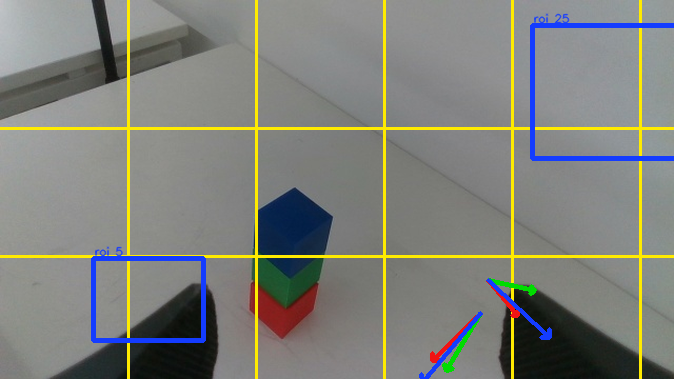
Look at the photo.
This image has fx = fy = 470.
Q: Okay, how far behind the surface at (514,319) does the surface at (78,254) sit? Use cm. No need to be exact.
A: Roughly 42 cm.
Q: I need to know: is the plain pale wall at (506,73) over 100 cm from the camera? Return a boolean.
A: False
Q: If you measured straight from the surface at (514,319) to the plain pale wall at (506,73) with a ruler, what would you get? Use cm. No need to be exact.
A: Roughly 56 cm.
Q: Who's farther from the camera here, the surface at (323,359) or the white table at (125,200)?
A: The white table at (125,200).
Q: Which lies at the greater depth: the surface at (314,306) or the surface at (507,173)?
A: The surface at (507,173).
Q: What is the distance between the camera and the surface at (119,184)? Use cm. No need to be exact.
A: Roughly 61 cm.
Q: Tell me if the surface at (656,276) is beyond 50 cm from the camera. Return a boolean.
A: True
